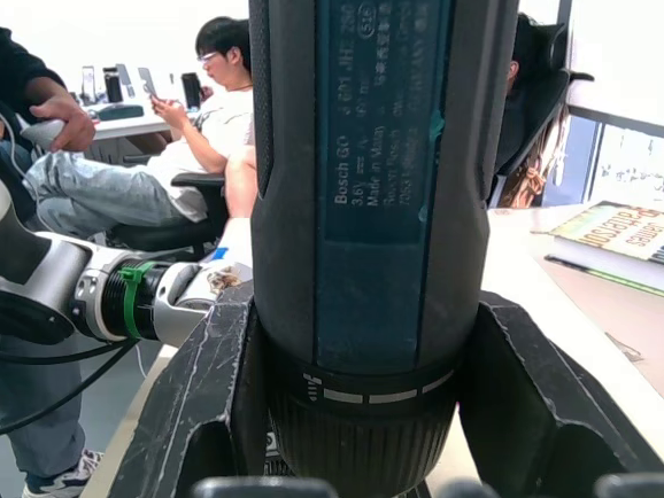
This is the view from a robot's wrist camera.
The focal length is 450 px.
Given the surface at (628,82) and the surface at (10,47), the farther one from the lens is the surface at (628,82).
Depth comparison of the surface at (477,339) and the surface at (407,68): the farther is the surface at (477,339).
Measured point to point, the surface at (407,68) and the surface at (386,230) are 0.021 meters apart.
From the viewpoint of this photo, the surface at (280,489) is 0.048 meters away.
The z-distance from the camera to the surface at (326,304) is 0.066 meters.
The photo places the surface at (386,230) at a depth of 0.061 meters.
